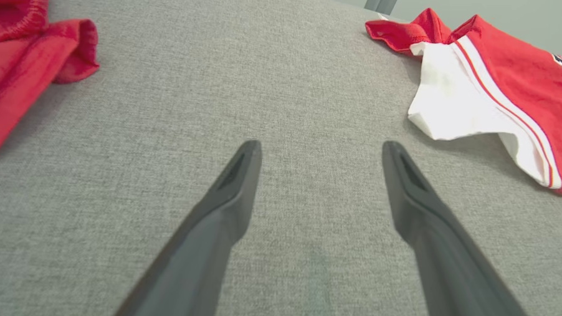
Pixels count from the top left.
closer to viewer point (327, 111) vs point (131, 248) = Point (131, 248)
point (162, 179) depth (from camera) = 151 millimetres
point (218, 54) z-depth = 217 millimetres
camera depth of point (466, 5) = 658 millimetres
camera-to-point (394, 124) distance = 208 millimetres
